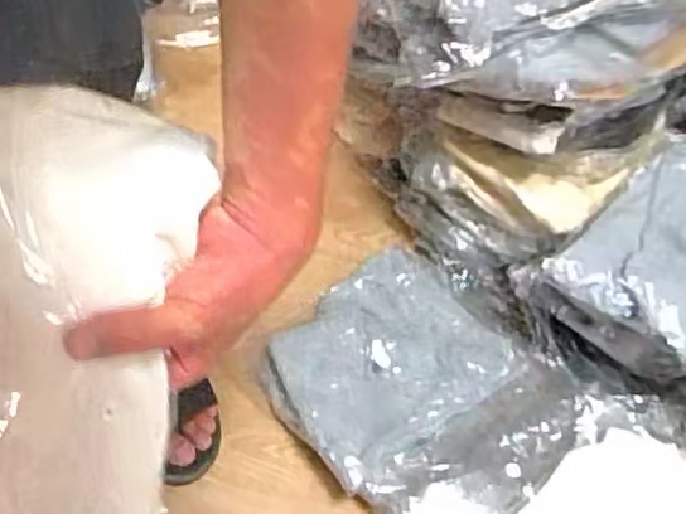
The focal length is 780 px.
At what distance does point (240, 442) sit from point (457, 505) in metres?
0.225

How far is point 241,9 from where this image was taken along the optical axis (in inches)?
15.20

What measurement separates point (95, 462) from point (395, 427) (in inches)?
18.05

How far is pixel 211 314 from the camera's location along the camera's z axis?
1.326 feet

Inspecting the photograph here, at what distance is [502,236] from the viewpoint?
3.016 ft

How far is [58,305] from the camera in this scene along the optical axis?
0.364 meters

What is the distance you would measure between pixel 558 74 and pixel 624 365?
31.2cm

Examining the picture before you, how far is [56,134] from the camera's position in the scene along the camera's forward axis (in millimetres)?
384

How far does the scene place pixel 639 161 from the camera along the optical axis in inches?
34.53

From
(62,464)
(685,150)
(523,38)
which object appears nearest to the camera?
(62,464)

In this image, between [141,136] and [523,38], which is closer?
[141,136]

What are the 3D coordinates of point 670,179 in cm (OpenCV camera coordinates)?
(29.1, -6.8, 87.0)

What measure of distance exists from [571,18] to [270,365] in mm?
423

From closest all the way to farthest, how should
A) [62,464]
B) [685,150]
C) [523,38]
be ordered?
[62,464] < [523,38] < [685,150]

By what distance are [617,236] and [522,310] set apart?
0.124m

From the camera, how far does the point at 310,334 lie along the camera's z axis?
0.878 metres

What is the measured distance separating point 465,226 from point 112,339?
62.3 cm

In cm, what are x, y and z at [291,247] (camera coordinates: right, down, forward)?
(-2.9, -0.4, 42.1)

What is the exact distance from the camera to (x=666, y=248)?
2.754ft

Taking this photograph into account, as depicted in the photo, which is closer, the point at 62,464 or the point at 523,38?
the point at 62,464

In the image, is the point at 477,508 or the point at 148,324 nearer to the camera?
the point at 148,324

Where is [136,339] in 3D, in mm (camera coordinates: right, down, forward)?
(-103, 41, 381)

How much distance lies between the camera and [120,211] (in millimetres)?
397
